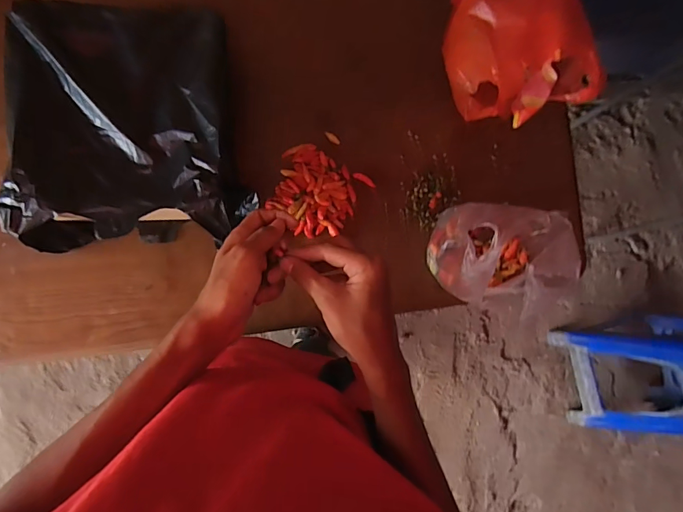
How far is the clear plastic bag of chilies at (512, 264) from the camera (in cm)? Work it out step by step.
Edge pixels: (426, 260), (581, 260)
Real size: about 23.0 cm
Size in pixels = 581 - 426 = 155 px
Focal length: about 420 px
Distance from the camera = focal length * real size / size in pixels = 420 * 23.0 / 155 = 62.3 cm
